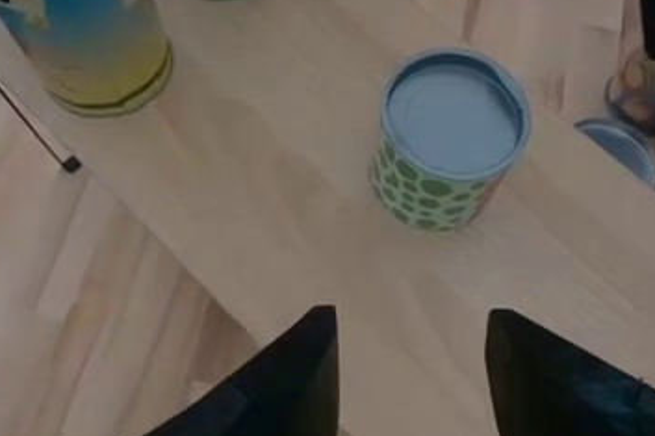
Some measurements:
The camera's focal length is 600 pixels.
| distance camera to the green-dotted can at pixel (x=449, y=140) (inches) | 10 |
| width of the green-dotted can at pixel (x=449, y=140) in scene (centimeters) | 6 |
